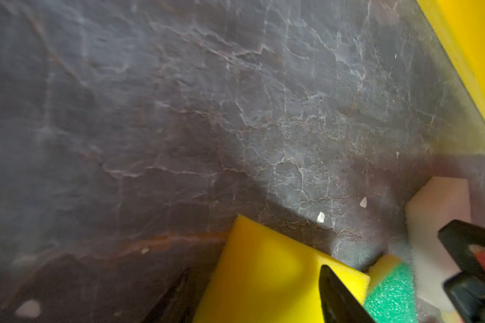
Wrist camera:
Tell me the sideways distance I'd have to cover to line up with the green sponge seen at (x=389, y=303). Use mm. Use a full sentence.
The horizontal offset in the image from the tool tip to the green sponge seen at (x=389, y=303) is 103 mm to the right.
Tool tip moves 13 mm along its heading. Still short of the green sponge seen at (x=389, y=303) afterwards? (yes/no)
Yes
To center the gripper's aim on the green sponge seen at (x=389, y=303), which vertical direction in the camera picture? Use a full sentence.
In the wrist camera image, pointing straight at the green sponge seen at (x=389, y=303) requires the gripper to move down.
